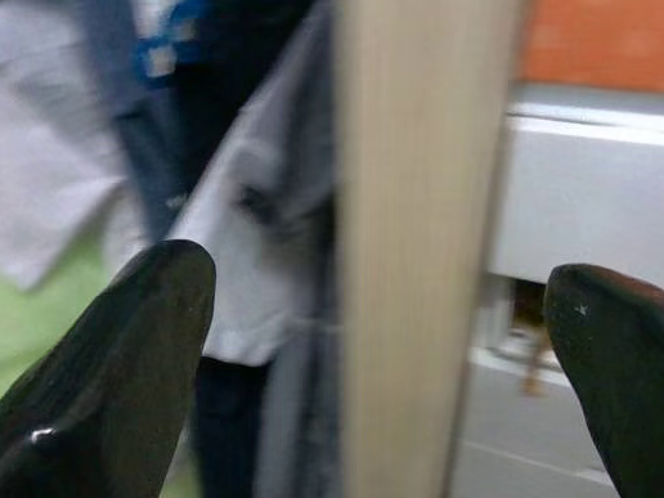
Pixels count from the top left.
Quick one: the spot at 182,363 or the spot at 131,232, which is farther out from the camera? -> spot at 131,232
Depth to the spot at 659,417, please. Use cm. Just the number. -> 6.7
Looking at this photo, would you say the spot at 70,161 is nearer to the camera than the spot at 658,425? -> No.
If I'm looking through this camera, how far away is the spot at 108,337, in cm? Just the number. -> 6.7
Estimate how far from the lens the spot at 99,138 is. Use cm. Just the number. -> 44.0
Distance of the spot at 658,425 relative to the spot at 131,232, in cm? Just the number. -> 46.7
